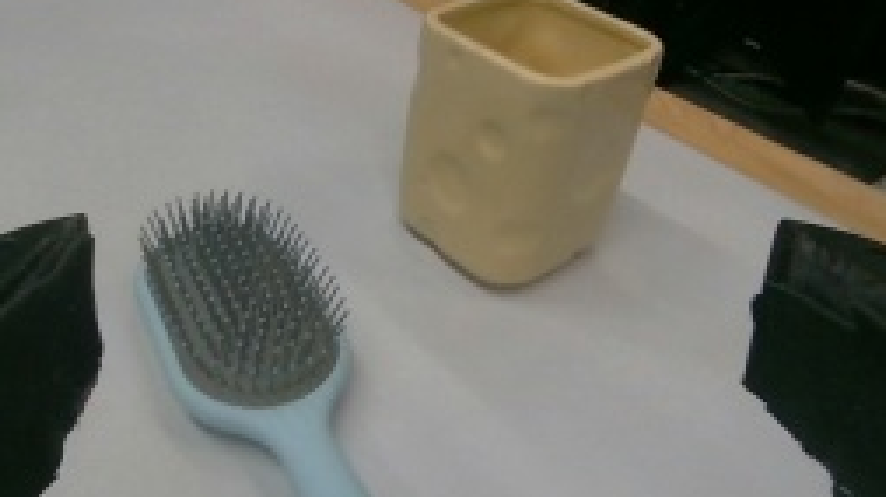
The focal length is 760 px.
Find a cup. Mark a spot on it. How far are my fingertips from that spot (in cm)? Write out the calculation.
Where the fingertips would meet: pixel (406, 257), depth ≈ 11.2 cm
Cup: pixel (523, 124), depth ≈ 29.8 cm
Ahead = object depth − fingertip depth = 29.8 − 11.2 = 18.6 cm
Right of the fingertips ≈ 6.1 cm
Down from the fingertips ≈ -4.1 cm
Straight-line distance = √(ahead² + right² + down²) = √(18.6² + 6.1² + (-4.1)²) = 20.0 cm
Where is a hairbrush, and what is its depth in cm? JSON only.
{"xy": [260, 351], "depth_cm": 27.9}
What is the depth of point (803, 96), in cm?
176.0
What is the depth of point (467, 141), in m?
0.322
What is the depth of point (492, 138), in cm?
31.2
